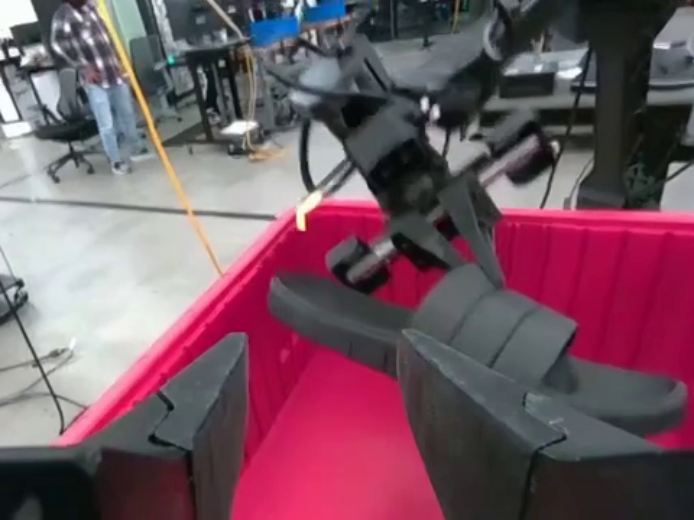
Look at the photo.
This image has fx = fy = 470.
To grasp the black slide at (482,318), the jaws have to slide right.
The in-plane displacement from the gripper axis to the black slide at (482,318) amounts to 10.5 cm right and 6.4 cm down.
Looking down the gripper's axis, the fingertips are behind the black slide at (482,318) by 14.3 cm.
